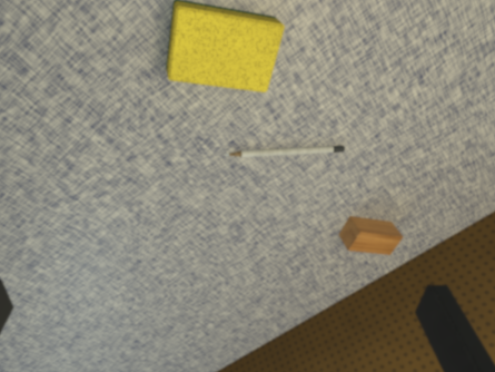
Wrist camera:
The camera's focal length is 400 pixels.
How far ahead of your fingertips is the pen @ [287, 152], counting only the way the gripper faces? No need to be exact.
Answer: The axial distance from the jaws to the pen @ [287, 152] is 31 cm.
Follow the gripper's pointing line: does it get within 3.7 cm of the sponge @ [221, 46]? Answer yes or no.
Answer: yes
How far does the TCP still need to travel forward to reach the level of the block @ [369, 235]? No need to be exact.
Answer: Depth-wise, along the approach, the block @ [369, 235] lies in front of the fingers by 31 cm.
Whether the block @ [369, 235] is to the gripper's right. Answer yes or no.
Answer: yes
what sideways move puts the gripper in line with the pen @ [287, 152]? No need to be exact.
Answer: To line the gripper up with the pen @ [287, 152], it needs to move 7 cm right.
